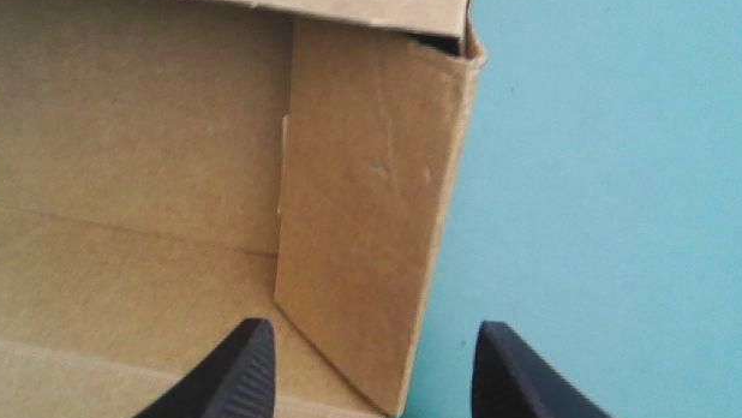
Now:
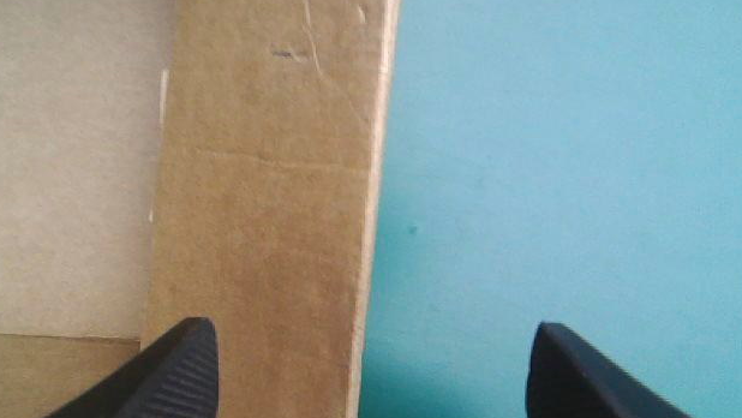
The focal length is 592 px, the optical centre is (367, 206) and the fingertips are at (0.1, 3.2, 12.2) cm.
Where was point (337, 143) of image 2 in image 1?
[405, 243]
